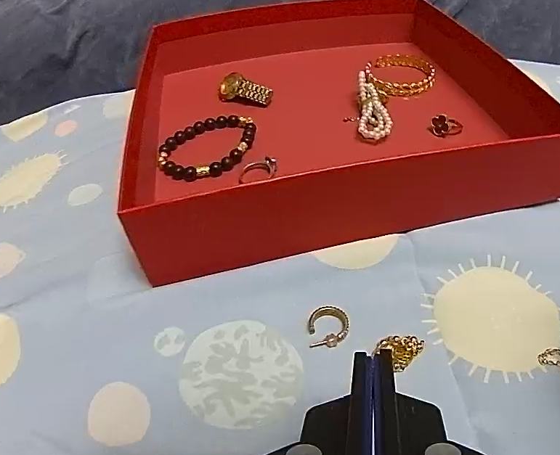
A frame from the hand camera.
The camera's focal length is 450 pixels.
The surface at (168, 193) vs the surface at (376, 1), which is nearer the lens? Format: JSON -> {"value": "surface at (168, 193)"}
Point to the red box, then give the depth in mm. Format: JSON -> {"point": [345, 222], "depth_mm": 209}
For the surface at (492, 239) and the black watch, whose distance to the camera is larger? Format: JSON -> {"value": null}
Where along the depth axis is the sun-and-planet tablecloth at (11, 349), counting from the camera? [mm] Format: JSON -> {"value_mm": 191}
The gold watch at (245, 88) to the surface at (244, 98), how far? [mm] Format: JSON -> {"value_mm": 12}
